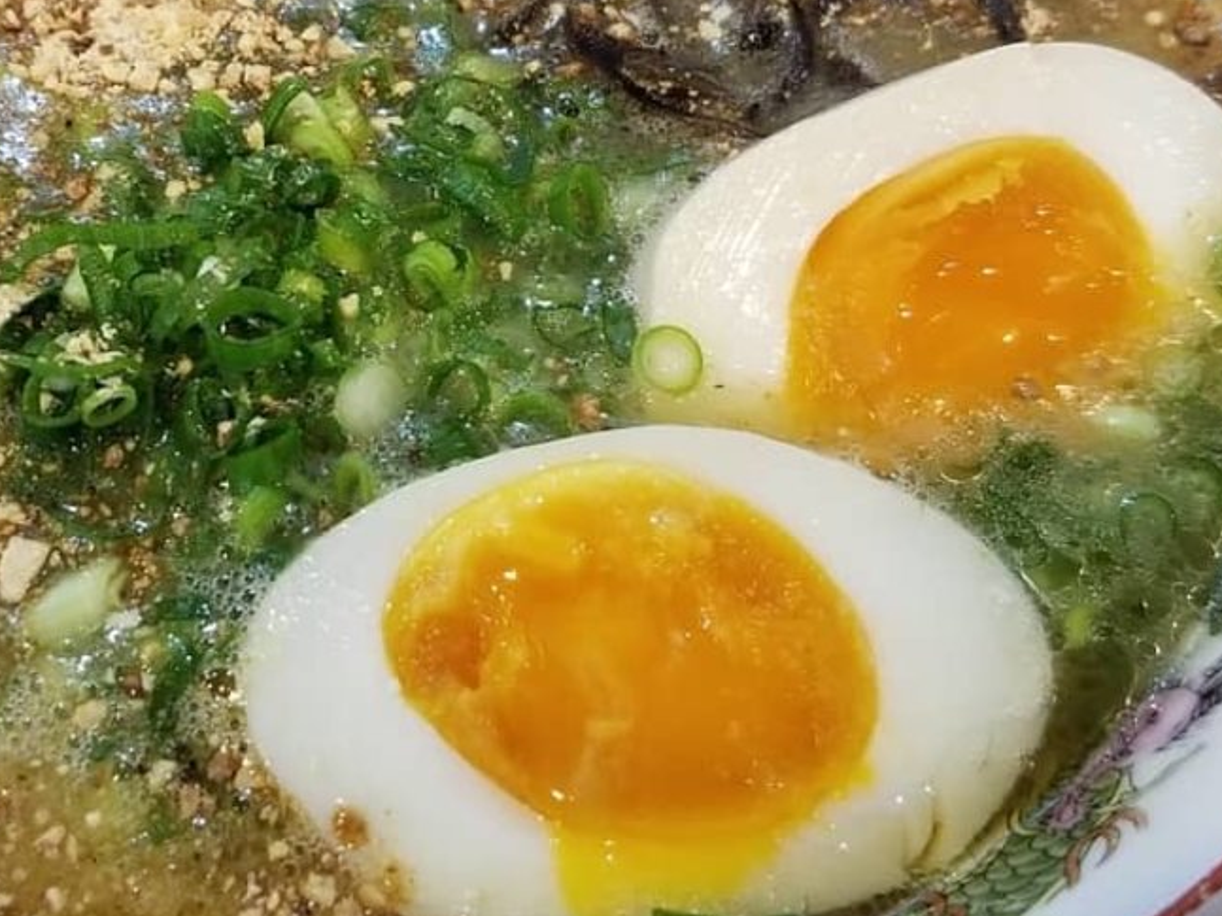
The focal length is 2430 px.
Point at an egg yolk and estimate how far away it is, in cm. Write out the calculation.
Pixel: (633, 675)
Edge pixels: (425, 533), (824, 797)
Size in pixels = √((824 - 425)² + (797 - 533)²) = 478 px
Real size ≈ 3.3 cm
Depth = focal length · real size / size in pixels = 2430 · 3.3 / 478 = 16.8 cm
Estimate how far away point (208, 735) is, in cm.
18.0
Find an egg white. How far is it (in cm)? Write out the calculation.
Pixel: (507, 847)
Edge pixels: (248, 731), (1045, 663)
Size in pixels = √((1045 - 248)² + (731 - 663)²) = 800 px
Real size ≈ 5.7 cm
Depth = focal length · real size / size in pixels = 2430 · 5.7 / 800 = 17.3 cm
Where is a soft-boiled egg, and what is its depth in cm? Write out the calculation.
Pixel: (643, 684)
Edge pixels: (248, 697), (1045, 669)
Size in pixels = √((1045 - 248)² + (697 - 669)²) = 797 px
Real size ≈ 5.6 cm
Depth = focal length · real size / size in pixels = 2430 · 5.6 / 797 = 17.1 cm
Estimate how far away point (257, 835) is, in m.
0.18
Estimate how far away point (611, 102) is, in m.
0.21
